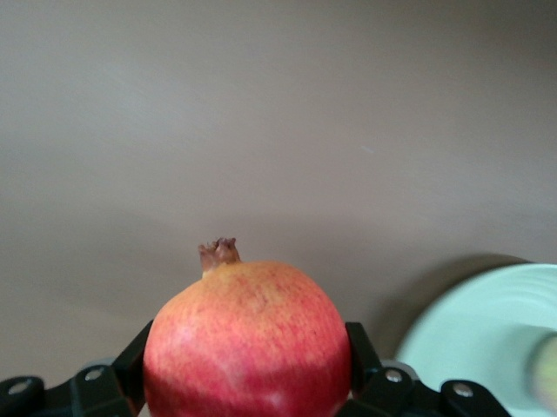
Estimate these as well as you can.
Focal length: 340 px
Depth estimate for the spot at <479, 84>, please. Measure in mm. Reply in plain English. -> It's about 275 millimetres away.
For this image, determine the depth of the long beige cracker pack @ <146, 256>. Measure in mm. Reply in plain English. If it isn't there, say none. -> none
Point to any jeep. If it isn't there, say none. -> none
Do you have the fruit in sight? Answer yes or no. -> Yes
